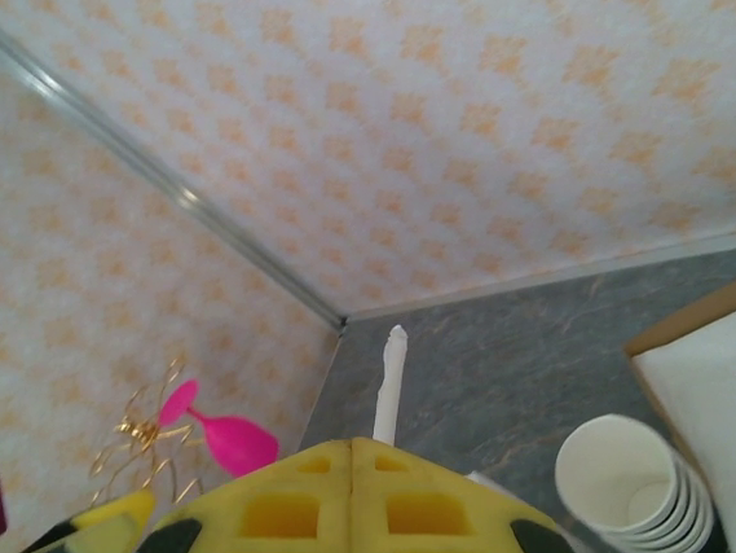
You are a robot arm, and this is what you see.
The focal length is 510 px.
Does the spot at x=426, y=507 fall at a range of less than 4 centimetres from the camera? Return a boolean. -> false
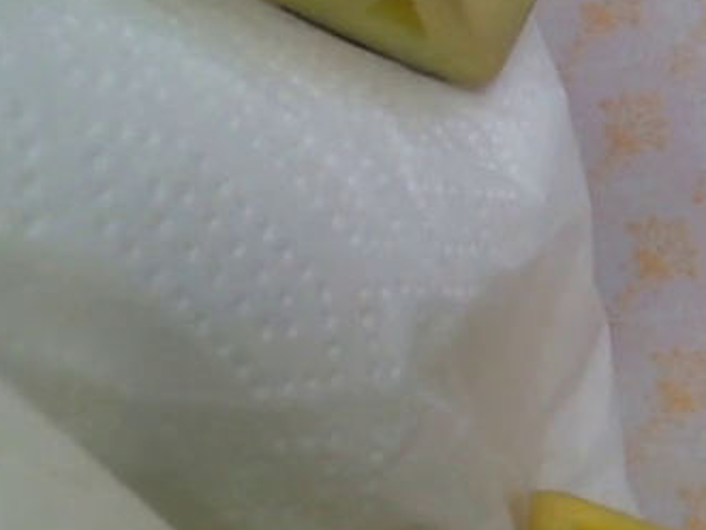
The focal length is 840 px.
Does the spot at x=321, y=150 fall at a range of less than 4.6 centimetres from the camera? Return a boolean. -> false
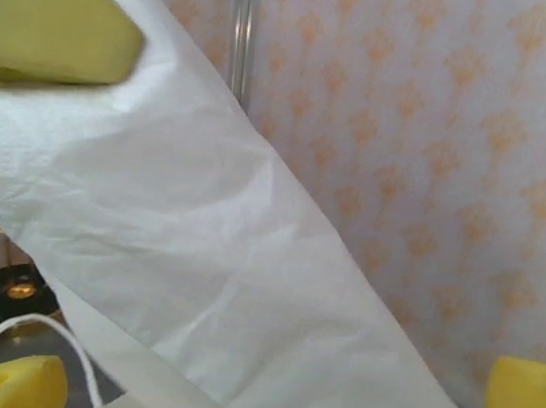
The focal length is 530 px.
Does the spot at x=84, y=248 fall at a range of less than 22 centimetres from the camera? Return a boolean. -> true
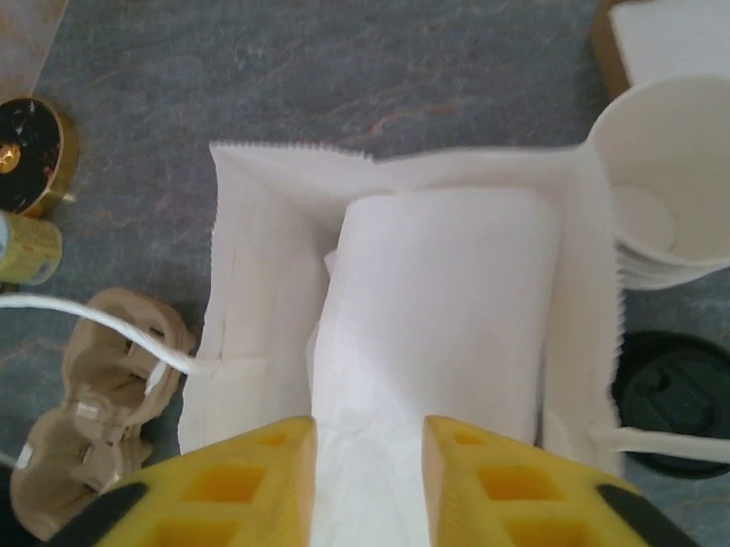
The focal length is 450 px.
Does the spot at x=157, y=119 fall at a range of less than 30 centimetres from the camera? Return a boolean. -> false
